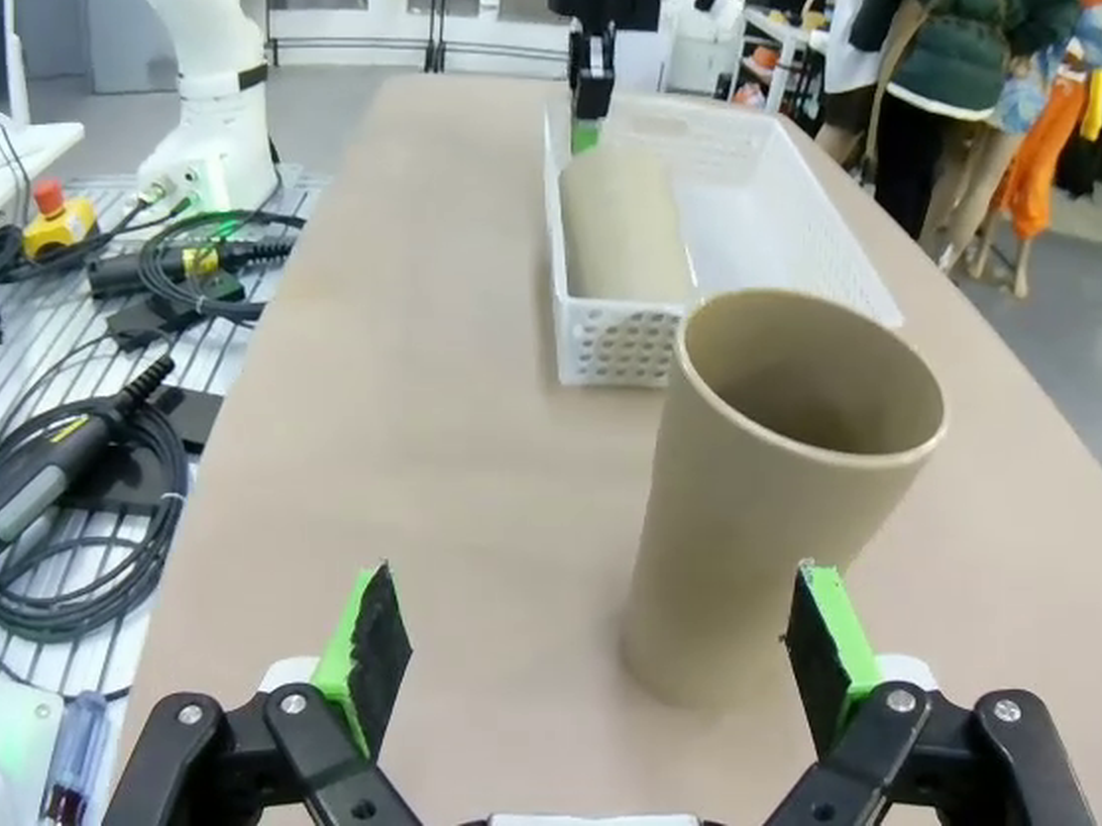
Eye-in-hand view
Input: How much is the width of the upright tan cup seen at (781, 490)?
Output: 7.2 cm
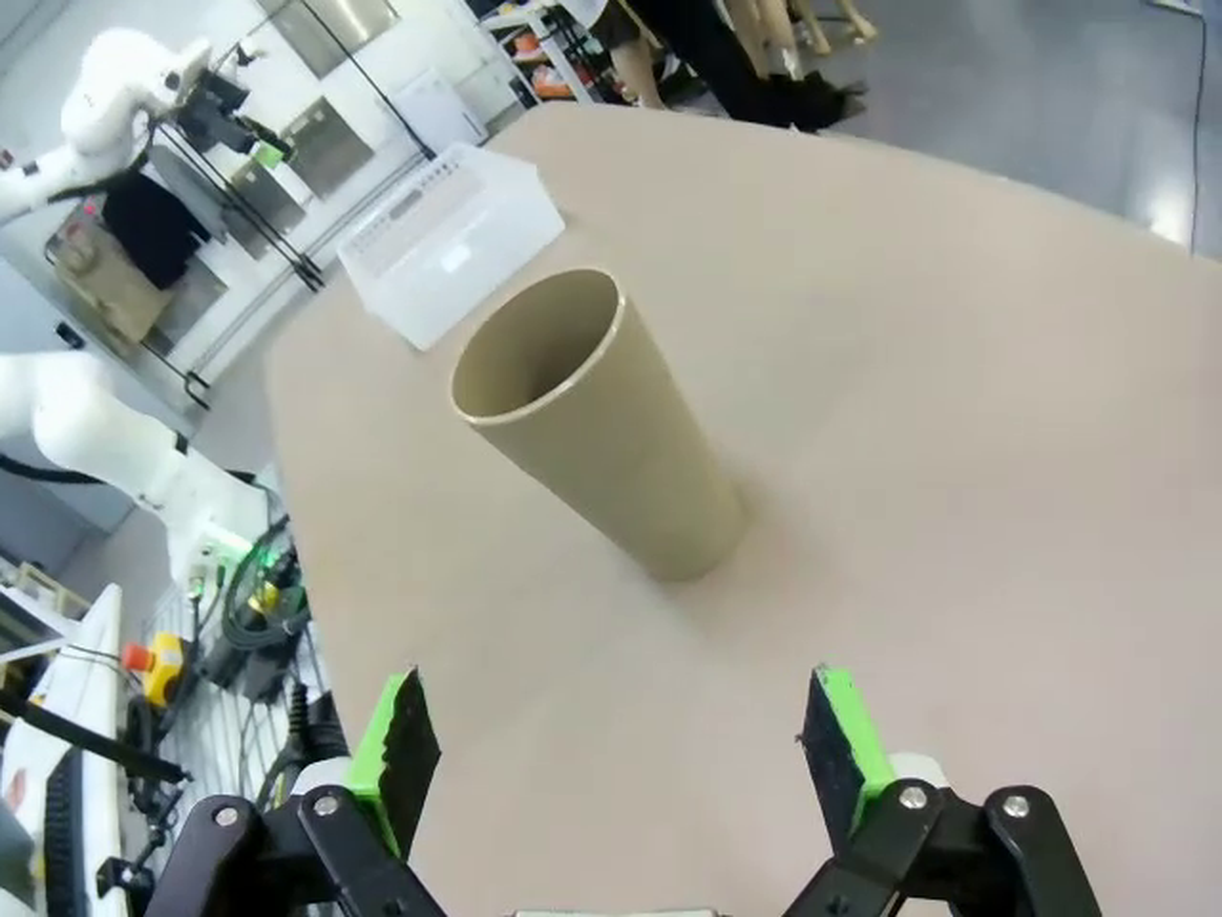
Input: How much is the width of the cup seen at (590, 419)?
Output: 7.1 cm
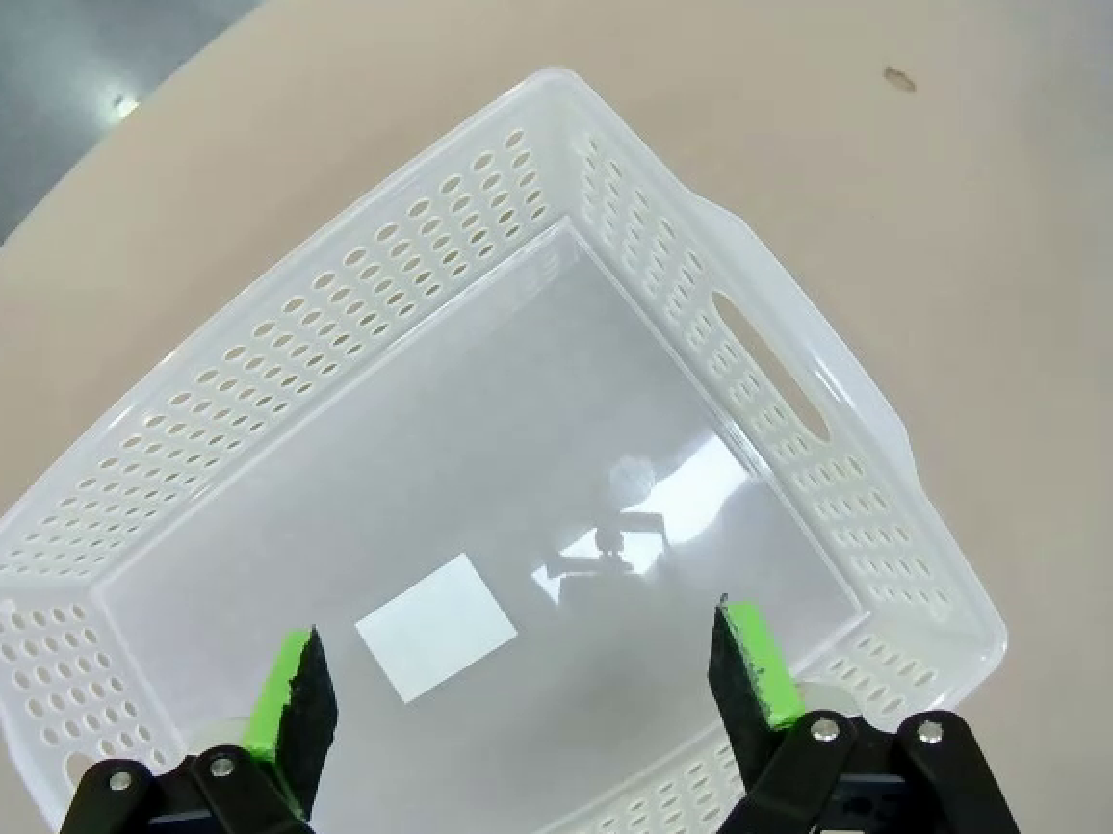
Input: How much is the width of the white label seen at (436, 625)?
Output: 3.5 cm
